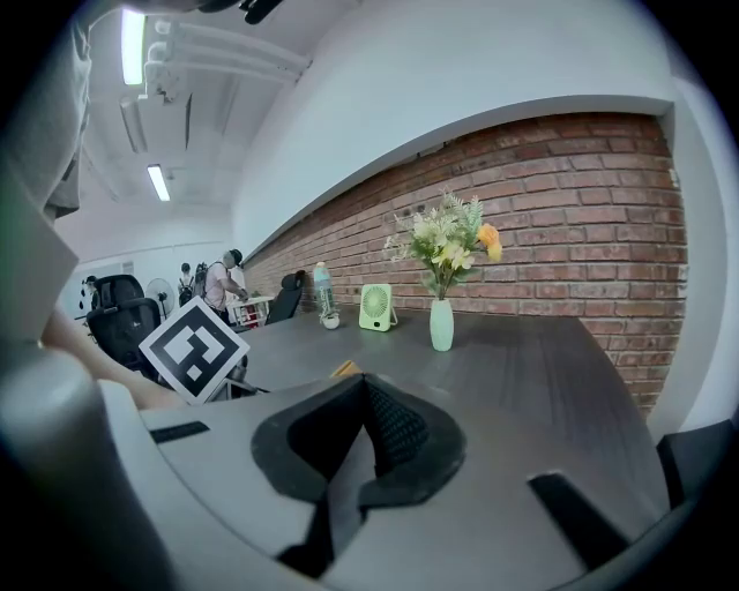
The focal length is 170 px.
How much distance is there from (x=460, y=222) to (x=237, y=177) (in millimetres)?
4088

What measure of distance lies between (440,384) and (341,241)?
38.53 inches

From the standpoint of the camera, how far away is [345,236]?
1.04m

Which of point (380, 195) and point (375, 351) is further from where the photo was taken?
point (380, 195)

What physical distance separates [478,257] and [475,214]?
0.36m

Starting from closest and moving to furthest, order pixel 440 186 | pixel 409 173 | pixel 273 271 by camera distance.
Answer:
pixel 440 186, pixel 409 173, pixel 273 271

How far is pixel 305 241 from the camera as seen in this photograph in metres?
1.38

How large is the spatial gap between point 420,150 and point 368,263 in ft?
1.96

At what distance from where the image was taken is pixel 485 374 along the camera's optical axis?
279 millimetres

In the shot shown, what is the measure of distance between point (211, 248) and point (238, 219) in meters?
1.34

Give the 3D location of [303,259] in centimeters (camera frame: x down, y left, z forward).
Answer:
(-28.3, 57.3, 146.1)

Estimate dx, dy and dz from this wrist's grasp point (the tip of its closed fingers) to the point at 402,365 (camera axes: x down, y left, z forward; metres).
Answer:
(0.113, -0.083, 0.263)

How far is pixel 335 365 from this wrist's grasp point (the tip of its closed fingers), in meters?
0.33

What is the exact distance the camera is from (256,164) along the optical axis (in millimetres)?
1680

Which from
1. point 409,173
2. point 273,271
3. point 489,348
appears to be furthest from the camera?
point 273,271

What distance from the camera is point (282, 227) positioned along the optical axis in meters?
1.40

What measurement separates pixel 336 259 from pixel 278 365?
32.55 inches

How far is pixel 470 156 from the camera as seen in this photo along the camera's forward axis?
50.2 cm

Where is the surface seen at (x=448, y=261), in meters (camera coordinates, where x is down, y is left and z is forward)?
(-0.057, -0.153, 0.313)

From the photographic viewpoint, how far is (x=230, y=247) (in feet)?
11.42

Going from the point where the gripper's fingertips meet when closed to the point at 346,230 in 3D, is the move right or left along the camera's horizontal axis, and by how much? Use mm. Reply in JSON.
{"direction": "left", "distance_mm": 124}

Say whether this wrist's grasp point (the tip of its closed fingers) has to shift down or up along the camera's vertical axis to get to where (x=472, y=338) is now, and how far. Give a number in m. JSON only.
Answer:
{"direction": "down", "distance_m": 0.077}

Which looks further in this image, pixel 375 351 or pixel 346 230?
pixel 346 230

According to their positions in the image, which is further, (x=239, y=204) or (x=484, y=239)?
(x=239, y=204)

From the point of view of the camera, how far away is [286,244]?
5.413ft

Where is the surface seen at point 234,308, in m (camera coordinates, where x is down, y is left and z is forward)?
(0.246, 1.885, 2.107)

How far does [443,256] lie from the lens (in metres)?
0.31
